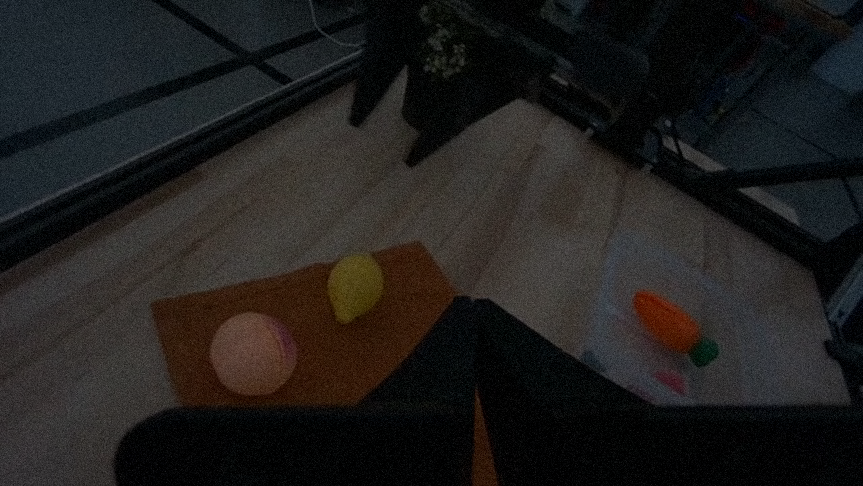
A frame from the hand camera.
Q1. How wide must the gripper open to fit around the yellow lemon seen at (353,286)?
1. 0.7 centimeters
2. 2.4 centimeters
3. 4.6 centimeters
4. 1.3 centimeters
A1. 3

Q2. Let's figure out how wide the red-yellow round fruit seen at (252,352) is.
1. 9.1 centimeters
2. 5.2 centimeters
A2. 2

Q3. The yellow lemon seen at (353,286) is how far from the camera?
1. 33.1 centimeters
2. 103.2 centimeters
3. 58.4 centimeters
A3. 1

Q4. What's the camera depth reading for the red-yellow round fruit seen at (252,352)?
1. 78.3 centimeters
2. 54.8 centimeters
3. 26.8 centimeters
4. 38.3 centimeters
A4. 3

